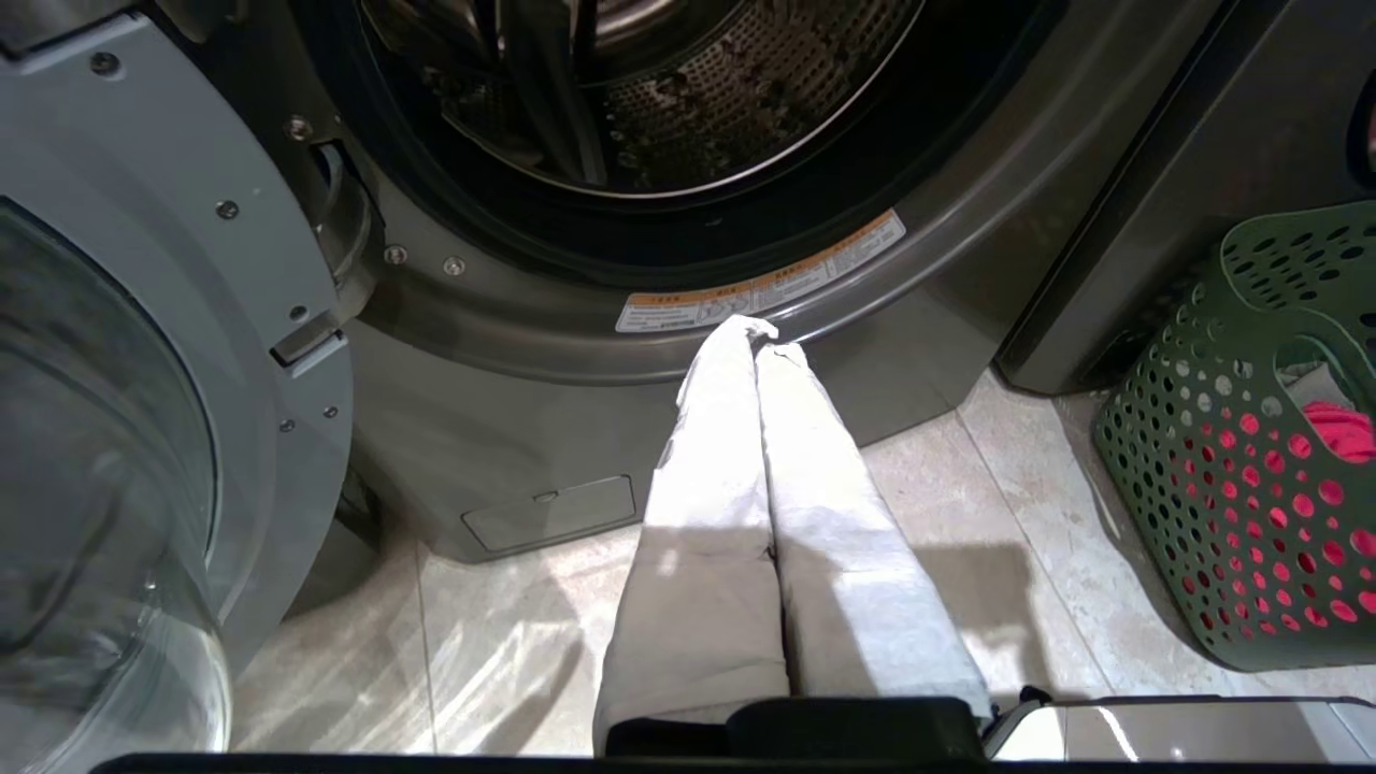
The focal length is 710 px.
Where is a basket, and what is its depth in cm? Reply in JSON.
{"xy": [1253, 506], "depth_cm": 62.0}
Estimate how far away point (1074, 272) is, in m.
0.728
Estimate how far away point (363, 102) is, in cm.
35.5
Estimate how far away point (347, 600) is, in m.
0.773
